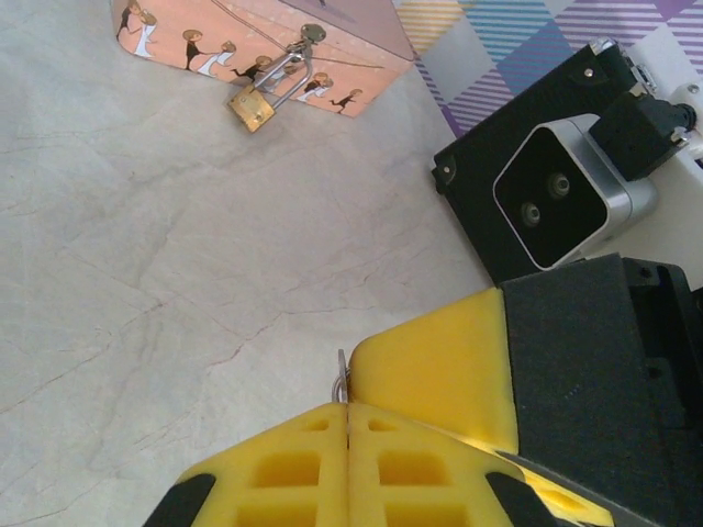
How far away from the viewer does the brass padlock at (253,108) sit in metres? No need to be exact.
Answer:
0.34
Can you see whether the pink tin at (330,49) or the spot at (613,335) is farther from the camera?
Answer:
pink tin at (330,49)
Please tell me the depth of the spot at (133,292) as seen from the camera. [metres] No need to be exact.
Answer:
0.24
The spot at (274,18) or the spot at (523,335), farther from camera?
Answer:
spot at (274,18)
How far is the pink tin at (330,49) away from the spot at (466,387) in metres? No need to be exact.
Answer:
0.34
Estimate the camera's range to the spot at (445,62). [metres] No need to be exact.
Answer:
0.65
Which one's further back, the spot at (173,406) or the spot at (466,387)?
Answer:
spot at (173,406)
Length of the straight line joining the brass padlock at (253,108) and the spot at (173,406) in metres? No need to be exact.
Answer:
0.23
